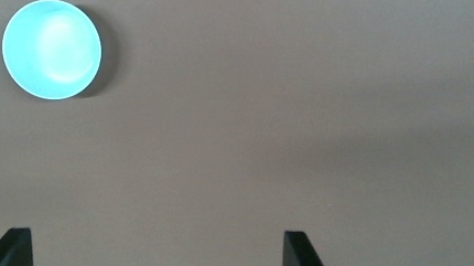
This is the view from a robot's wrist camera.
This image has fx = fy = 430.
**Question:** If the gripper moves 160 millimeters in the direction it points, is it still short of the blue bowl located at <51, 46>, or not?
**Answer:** yes

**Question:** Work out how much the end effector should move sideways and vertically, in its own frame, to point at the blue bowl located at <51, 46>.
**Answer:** left by 16.3 centimeters; up by 6.3 centimeters

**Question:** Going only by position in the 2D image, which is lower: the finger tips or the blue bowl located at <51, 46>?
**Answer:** the finger tips

